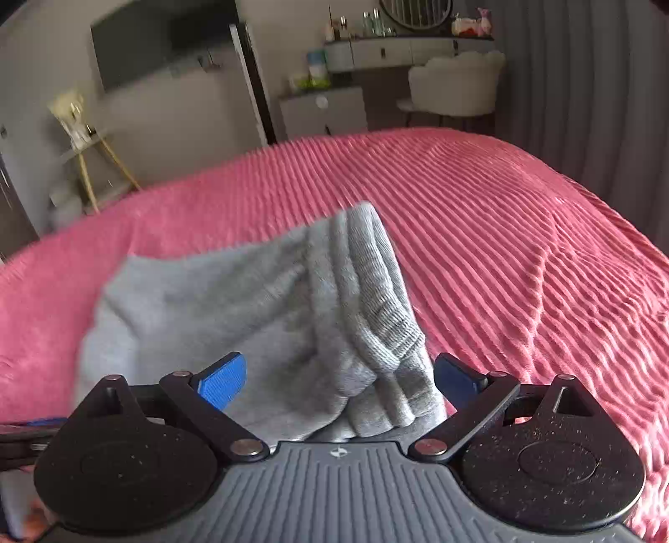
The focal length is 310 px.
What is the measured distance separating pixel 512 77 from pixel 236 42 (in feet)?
4.484

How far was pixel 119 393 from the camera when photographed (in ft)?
0.225

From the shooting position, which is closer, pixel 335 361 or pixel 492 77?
pixel 335 361

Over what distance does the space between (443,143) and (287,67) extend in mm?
1384

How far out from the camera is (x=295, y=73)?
1.449m

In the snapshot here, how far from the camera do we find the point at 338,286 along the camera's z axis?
7.68 inches

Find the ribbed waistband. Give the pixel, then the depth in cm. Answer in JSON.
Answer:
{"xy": [368, 301], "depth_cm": 18.0}

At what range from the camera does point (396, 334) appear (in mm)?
171

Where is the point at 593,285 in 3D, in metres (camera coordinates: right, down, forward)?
(0.260, 0.000, 0.241)

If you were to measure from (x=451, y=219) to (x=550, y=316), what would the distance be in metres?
0.171

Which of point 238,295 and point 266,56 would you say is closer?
point 238,295

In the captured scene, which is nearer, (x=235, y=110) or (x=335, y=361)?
(x=335, y=361)

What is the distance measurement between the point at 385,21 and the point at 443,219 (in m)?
1.565

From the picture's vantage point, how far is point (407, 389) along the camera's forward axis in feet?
0.579

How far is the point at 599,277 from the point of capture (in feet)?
0.807

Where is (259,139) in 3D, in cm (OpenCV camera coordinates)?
(-49.1, -90.6, 174.5)

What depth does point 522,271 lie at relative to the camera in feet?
0.903

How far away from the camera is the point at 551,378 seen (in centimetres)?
19.0
